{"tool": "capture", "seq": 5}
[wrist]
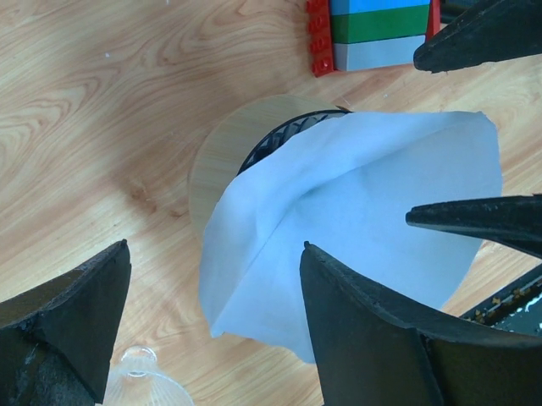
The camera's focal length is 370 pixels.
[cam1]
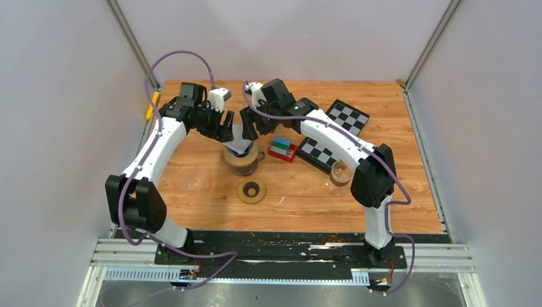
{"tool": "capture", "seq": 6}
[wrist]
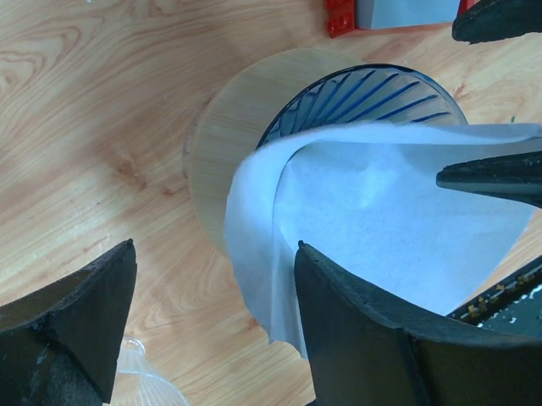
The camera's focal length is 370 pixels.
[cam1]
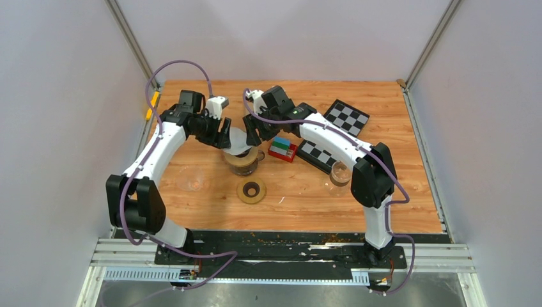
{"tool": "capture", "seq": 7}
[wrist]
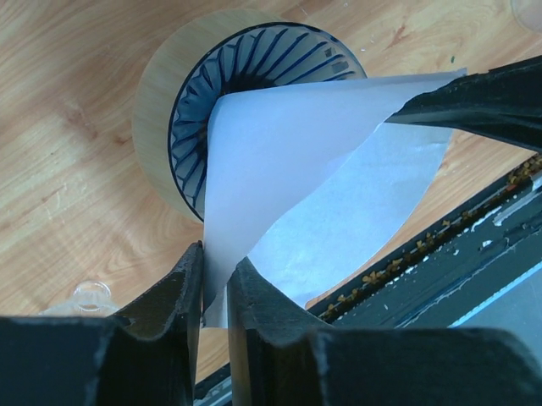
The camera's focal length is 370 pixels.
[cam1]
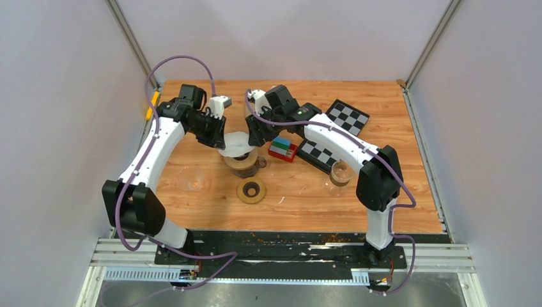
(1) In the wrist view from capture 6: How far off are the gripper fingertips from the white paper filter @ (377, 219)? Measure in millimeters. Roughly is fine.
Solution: The fingertips are 69 millimeters from the white paper filter @ (377, 219).
